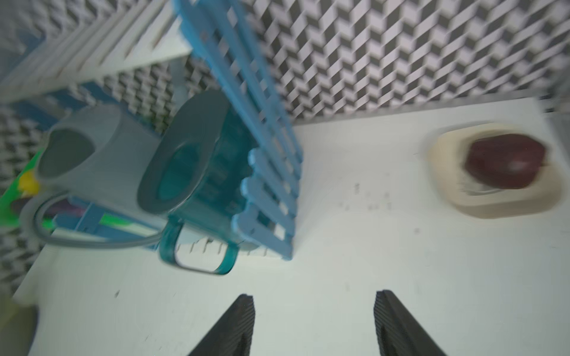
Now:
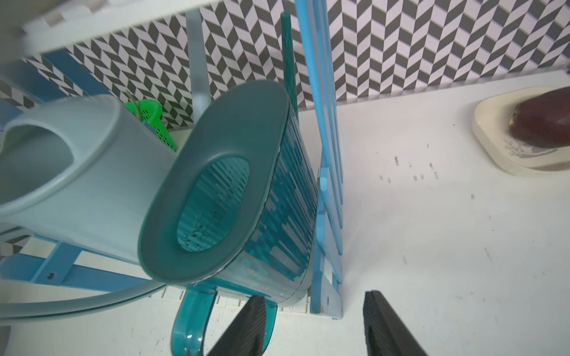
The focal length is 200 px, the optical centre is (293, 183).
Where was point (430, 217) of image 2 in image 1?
[374, 247]
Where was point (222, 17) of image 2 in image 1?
hidden
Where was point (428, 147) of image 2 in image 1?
[389, 174]
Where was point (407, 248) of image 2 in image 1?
[348, 274]
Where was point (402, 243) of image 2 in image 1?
[345, 269]
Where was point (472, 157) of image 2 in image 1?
[426, 188]
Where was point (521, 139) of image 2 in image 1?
[473, 175]
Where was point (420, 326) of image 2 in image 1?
[345, 344]
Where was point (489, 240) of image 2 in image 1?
[421, 274]
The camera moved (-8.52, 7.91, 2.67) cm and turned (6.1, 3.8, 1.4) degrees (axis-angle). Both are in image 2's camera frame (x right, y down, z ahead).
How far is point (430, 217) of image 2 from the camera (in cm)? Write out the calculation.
Match in image 1: (374, 247)
Lens distortion: small
Corrected for the turn = (374, 247) rotated by (-6.1, -3.8, -1.4) degrees = (364, 268)
Parallax in x = 364 − 430 = -66 px
Pixels from centre = 364 − 293 = 71 px
Depth = (focal length × move right − pixels from centre × move ahead) / parallax = (200 × (-8.52) − 71 × 2.67) / (-66) = (-1704 − 189.57) / (-66) = -1893.57 / (-66) = 28.7 cm
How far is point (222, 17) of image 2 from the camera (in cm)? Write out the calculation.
Match in image 1: hidden, so can't triangulate
Estimated depth ≈ 35.3 cm
